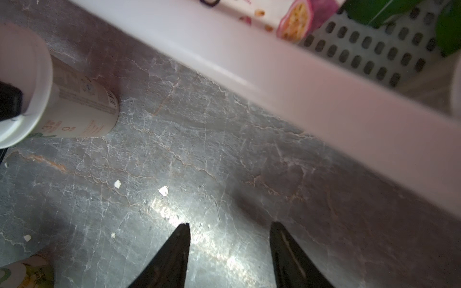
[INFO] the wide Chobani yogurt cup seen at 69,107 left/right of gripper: Left.
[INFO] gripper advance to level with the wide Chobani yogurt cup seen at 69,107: 4.9 centimeters.
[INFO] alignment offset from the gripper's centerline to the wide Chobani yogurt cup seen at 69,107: Left 11.4 centimeters, up 5.6 centimeters.
